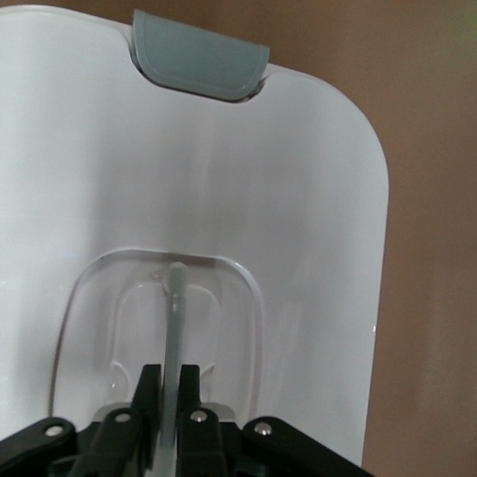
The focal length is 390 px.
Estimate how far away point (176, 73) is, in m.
0.19
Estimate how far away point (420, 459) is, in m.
0.41
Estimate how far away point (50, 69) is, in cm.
17.9
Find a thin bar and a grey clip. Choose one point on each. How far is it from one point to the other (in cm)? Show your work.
Thin bar: at (169, 383), depth ≈ 14.8 cm
Grey clip: at (200, 65), depth ≈ 19.6 cm
Gap across the image ≈ 14.5 cm
Depth gap = 19.6 − 14.8 = 4.8 cm
Total distance = √(gap across the image² + depth gap²) = √(14.5² + 4.8²) = 15.3 cm
